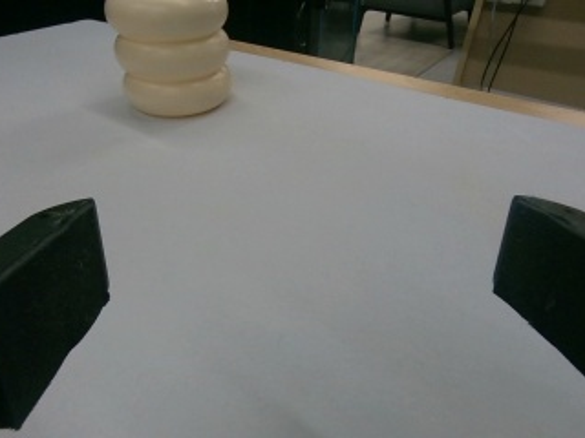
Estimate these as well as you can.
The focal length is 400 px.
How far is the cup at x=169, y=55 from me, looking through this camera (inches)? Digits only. 12.6
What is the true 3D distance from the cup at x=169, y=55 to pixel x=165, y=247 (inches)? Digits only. 7.2
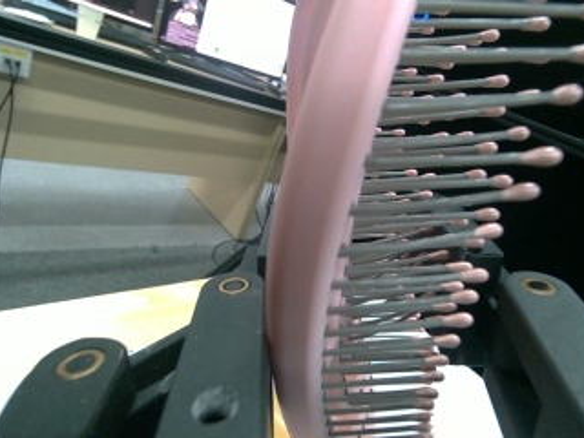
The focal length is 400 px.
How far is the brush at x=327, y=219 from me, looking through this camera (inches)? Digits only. 2.3
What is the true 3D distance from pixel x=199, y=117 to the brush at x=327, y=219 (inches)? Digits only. 64.5
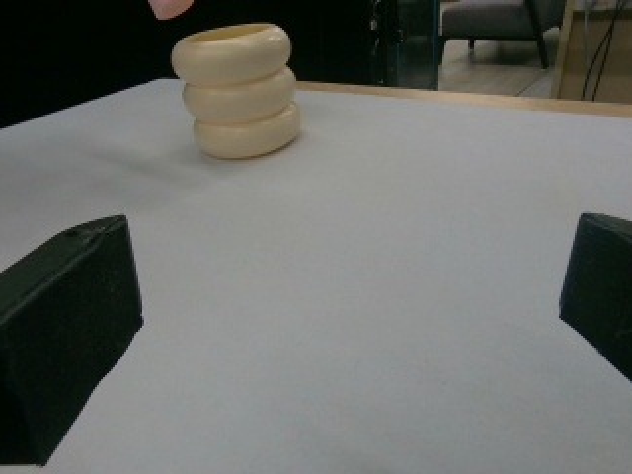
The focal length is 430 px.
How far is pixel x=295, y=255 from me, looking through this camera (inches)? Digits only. 10.0
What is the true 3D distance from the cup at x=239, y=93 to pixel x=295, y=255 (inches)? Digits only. 6.7
